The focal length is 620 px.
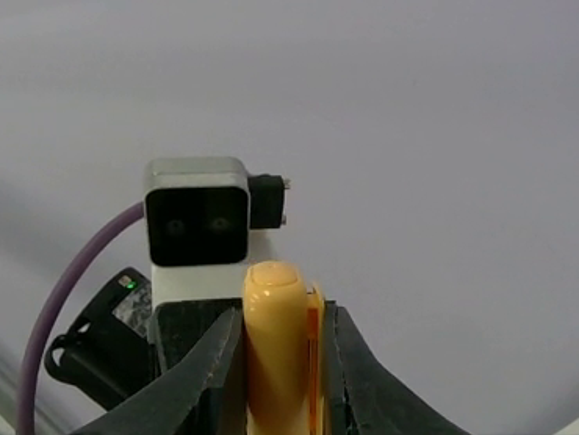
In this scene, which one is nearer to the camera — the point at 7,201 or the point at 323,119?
the point at 323,119

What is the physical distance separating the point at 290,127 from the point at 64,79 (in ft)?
0.756

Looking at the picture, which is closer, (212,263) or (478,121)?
(212,263)

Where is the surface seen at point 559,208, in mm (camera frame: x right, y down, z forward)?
(261, -8, 589)

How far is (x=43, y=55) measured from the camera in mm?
620

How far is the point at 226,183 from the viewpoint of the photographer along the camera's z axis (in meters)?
0.254

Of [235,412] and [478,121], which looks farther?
[478,121]

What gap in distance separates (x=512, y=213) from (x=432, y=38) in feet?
0.605

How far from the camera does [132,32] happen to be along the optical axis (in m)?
0.602

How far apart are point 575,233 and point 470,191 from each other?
11.0 centimetres

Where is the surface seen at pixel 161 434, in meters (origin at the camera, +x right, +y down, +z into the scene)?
(-0.016, 0.027, 0.076)

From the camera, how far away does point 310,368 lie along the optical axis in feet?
0.336

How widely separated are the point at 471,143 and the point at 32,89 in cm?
43.8

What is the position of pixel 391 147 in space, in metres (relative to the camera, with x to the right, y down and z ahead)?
(0.100, -0.067, 0.602)

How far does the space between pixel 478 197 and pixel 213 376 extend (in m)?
0.539

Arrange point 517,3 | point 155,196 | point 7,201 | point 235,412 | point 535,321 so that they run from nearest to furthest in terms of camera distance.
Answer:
point 235,412, point 155,196, point 517,3, point 535,321, point 7,201

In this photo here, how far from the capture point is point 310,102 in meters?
0.599

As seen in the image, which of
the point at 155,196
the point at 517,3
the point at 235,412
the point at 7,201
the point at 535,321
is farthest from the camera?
the point at 7,201

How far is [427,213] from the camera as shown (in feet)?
2.009

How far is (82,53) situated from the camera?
615 mm

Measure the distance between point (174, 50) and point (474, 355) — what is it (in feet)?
1.422

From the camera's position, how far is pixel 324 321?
127 mm

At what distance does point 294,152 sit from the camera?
0.608 meters
